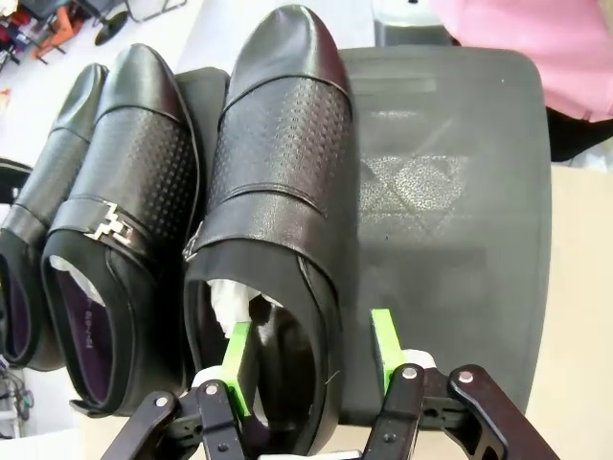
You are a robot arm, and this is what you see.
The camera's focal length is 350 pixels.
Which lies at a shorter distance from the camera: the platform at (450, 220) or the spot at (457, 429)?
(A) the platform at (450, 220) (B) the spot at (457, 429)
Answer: (B)
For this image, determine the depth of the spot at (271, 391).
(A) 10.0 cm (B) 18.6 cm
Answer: (B)
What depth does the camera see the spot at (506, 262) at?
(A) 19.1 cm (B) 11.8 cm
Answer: (A)
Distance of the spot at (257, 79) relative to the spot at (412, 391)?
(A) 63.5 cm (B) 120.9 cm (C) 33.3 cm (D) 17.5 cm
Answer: (D)
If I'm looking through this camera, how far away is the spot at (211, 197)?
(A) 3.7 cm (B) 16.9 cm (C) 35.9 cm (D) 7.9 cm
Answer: (B)
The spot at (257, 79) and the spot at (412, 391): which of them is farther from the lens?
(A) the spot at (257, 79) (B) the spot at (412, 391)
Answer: (A)
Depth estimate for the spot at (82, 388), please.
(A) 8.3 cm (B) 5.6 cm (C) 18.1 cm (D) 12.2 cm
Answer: (C)
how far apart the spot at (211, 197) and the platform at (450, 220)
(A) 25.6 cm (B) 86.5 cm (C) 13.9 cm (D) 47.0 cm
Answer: (C)
